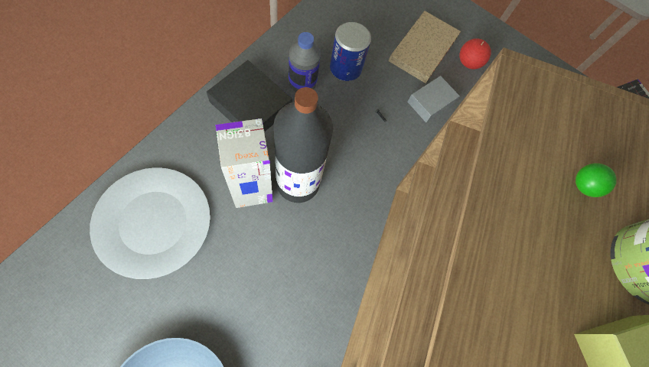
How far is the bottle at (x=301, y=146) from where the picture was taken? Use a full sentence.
In camera coordinates, the bottle at (x=301, y=146) has a depth of 57.1 centimeters.
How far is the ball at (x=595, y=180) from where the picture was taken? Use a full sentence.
In camera coordinates, the ball at (x=595, y=180) has a depth of 35.1 centimeters.
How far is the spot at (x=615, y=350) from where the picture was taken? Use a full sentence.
In camera coordinates, the spot at (x=615, y=350) has a depth of 28.9 centimeters.
